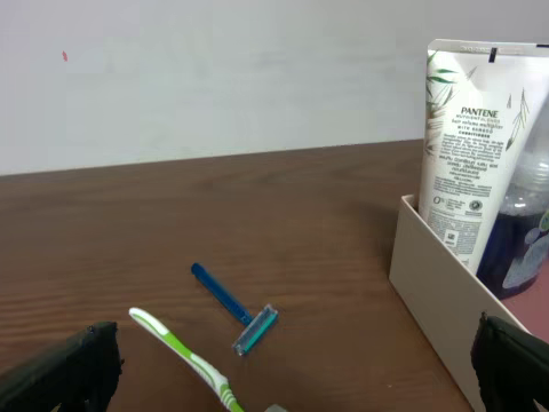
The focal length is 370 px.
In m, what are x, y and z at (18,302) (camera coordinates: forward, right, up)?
(0.349, -0.235, -0.089)

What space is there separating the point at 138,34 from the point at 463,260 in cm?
48.5

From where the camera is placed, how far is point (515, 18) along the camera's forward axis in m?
0.552

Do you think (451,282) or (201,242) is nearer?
(451,282)

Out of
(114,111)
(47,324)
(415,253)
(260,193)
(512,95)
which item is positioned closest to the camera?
(512,95)

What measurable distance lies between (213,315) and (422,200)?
0.654ft

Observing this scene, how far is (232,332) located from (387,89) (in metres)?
0.457

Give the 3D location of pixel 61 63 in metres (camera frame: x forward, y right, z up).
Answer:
(0.514, -0.290, 0.194)

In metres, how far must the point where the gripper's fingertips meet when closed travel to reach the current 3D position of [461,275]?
0.174

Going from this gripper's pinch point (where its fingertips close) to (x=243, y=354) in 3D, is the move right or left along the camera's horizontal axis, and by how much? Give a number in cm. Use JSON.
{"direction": "left", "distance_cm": 2.7}

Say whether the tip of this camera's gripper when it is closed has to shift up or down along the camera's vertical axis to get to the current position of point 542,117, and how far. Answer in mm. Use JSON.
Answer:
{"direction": "up", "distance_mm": 96}

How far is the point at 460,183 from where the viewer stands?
249mm

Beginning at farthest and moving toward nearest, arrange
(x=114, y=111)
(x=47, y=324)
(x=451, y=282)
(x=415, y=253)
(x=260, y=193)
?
(x=114, y=111)
(x=260, y=193)
(x=47, y=324)
(x=415, y=253)
(x=451, y=282)

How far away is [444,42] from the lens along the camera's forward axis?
0.231m

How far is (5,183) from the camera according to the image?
56.1cm

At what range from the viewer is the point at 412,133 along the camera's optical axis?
635 mm

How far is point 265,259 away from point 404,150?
345mm

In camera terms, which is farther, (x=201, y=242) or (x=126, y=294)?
(x=201, y=242)

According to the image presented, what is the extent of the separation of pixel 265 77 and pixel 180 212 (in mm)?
242

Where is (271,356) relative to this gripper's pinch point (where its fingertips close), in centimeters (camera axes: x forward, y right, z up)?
(19.1, -0.5, -8.2)

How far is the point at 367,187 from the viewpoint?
1.659 feet

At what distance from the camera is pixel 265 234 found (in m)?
0.425

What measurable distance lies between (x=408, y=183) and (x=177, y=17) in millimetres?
387

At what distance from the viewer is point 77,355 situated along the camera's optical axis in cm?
7.8

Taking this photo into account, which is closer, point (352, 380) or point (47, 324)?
point (352, 380)

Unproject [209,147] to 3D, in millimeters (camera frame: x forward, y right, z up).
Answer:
(603, -103, 95)

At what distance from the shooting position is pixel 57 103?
541 millimetres
